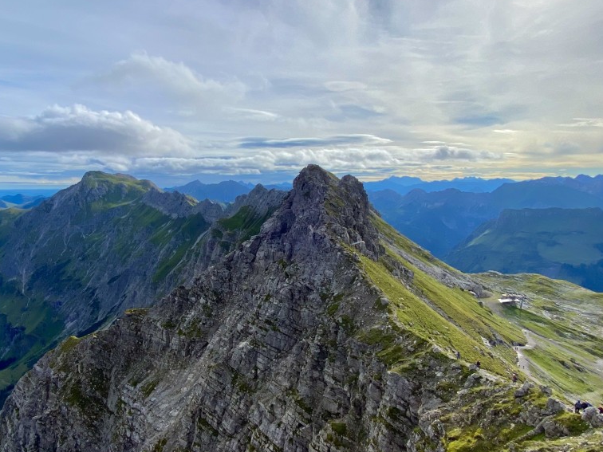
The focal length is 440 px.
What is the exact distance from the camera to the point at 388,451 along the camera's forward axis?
55.8 meters

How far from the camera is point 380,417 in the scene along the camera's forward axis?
2368 inches

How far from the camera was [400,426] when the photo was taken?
57347 millimetres

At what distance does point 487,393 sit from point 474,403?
220cm

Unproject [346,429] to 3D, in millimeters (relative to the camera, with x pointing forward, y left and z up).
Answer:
(64677, -6596, -31525)

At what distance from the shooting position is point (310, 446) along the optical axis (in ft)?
219

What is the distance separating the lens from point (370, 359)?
71458 millimetres

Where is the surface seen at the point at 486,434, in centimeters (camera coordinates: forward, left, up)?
(4563, -1892, -2230)

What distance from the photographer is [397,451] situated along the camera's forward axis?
181 ft

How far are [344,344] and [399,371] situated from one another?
16969 millimetres

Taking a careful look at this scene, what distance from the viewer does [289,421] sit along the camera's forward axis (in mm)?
74598

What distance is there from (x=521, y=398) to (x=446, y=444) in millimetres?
9465

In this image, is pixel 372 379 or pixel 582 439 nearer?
pixel 582 439

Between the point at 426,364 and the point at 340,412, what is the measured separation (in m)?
17.8

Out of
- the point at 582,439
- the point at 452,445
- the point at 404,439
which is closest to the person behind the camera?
the point at 582,439

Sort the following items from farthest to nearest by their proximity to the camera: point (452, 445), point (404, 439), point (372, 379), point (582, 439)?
1. point (372, 379)
2. point (404, 439)
3. point (452, 445)
4. point (582, 439)

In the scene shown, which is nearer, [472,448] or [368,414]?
[472,448]

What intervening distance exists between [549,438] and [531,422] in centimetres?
279

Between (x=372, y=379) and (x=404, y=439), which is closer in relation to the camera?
(x=404, y=439)

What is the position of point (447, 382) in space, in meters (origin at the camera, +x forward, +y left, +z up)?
(57.56, -18.77, -21.26)

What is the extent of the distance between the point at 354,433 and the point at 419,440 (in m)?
14.7

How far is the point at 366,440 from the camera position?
60997 millimetres

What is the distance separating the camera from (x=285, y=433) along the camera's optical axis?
73504 mm
